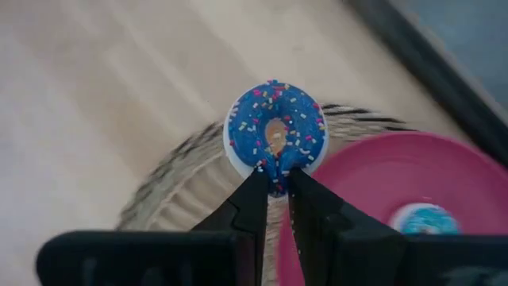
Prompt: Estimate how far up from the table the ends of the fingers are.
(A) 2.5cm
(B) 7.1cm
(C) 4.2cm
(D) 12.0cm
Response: (D) 12.0cm

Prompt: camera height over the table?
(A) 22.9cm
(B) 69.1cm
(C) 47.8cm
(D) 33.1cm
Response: (A) 22.9cm

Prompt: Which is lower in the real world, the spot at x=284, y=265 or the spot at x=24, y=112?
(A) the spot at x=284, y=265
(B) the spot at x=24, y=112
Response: (B) the spot at x=24, y=112

